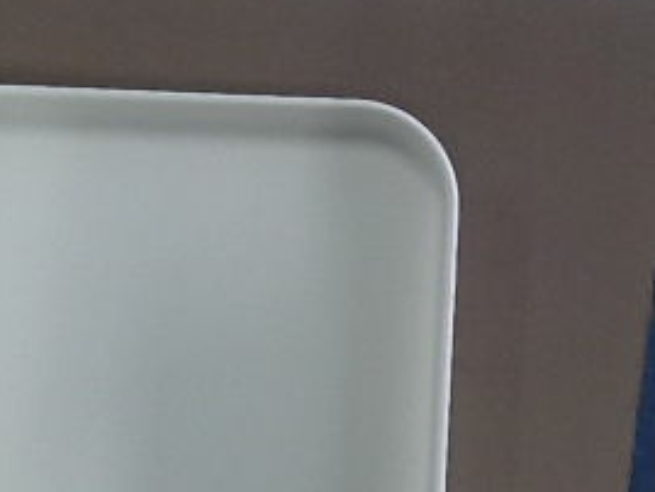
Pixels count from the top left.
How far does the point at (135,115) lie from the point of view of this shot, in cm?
38.6 cm
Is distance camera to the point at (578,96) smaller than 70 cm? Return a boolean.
true
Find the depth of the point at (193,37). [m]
0.387 m
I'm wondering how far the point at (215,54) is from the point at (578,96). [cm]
12.1 cm
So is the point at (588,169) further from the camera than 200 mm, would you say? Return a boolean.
true
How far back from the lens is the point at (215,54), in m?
0.385 m
